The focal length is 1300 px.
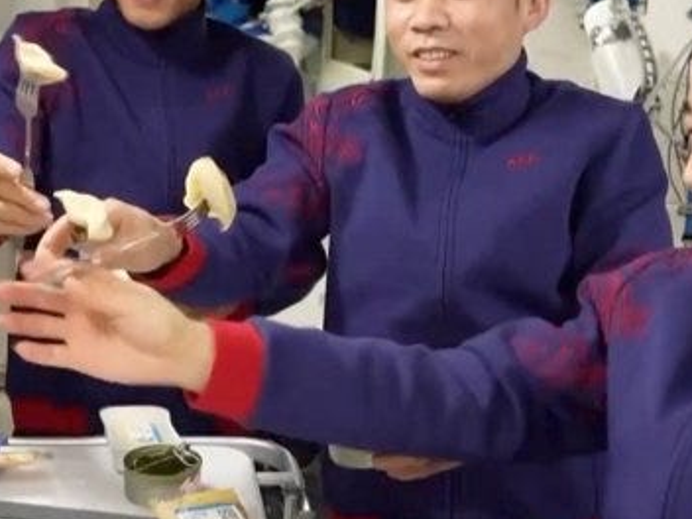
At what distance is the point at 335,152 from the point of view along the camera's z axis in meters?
1.89

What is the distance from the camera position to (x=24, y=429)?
7.59 ft

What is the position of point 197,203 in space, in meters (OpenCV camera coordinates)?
(-0.18, -0.07, 1.59)

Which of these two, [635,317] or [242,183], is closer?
[635,317]

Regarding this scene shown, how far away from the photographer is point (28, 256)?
5.34 ft

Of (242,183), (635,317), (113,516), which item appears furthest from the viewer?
(242,183)

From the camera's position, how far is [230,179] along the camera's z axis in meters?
2.23

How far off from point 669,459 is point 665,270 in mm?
246

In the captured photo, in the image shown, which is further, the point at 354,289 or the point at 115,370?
the point at 354,289

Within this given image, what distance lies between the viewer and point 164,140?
217 centimetres

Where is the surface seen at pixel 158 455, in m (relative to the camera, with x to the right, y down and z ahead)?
(-0.25, 0.27, 1.81)

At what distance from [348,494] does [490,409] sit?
438 mm

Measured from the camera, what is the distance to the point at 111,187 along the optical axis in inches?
85.3

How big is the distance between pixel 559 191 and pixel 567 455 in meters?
0.40

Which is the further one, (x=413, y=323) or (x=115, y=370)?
(x=413, y=323)

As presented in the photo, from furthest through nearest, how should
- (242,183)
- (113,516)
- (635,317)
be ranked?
(242,183) → (113,516) → (635,317)

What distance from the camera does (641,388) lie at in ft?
4.13

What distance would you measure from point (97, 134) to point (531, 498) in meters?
0.94

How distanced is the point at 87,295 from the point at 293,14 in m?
6.50

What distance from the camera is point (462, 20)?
1.79 metres

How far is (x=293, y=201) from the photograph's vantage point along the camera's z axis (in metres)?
1.90

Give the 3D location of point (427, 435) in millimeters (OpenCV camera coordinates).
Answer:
(93, 200, 1467)

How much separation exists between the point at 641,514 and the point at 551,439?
30 centimetres
